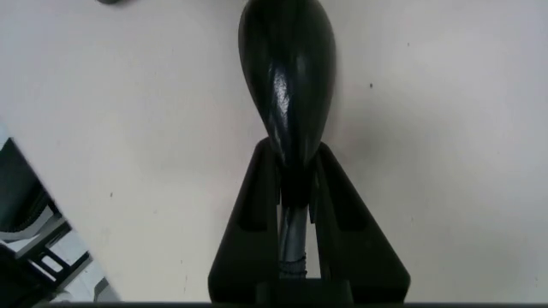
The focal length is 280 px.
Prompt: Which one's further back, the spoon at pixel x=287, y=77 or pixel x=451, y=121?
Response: pixel x=451, y=121

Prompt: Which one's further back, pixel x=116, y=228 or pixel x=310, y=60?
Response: pixel x=116, y=228

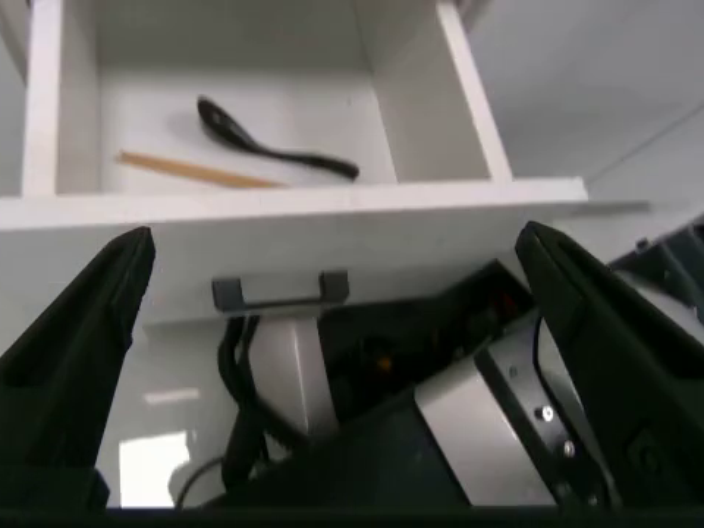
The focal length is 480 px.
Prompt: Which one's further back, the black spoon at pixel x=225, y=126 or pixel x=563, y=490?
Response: the black spoon at pixel x=225, y=126

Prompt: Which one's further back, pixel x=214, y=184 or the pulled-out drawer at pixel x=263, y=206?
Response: pixel x=214, y=184

